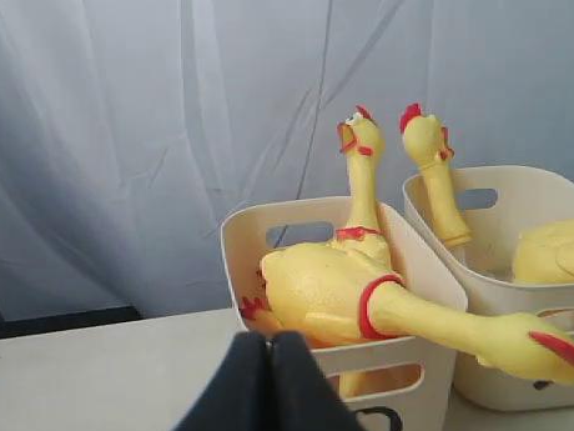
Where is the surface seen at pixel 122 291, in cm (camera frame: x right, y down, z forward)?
(-25.4, 11.8, 94.4)

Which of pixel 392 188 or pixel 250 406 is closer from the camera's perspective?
pixel 250 406

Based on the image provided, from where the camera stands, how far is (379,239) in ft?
1.94

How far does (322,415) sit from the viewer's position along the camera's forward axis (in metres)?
0.09

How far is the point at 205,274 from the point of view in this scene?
897 mm

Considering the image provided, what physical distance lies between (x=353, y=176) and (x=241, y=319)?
233mm

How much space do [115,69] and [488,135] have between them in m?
0.50

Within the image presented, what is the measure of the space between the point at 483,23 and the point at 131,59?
433mm

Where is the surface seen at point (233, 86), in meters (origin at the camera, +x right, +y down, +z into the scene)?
(-0.066, -0.160, 0.760)

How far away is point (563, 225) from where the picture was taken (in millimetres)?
557

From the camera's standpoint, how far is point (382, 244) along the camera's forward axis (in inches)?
23.13

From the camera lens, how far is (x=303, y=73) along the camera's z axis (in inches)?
30.05

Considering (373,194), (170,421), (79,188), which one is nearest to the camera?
(170,421)

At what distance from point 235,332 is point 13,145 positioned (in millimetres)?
395

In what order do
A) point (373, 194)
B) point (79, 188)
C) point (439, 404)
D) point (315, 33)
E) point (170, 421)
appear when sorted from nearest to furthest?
point (439, 404) < point (170, 421) < point (373, 194) < point (315, 33) < point (79, 188)

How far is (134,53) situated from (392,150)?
0.36 m

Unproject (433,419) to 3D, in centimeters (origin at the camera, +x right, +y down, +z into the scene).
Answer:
(11.5, 16.1, 49.4)

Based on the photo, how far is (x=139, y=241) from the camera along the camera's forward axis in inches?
34.00

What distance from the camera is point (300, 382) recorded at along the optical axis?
94 mm

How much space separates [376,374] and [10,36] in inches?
22.24

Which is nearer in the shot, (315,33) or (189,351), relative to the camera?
(189,351)

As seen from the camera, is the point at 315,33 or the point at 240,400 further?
the point at 315,33

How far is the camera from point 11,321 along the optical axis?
1004 millimetres
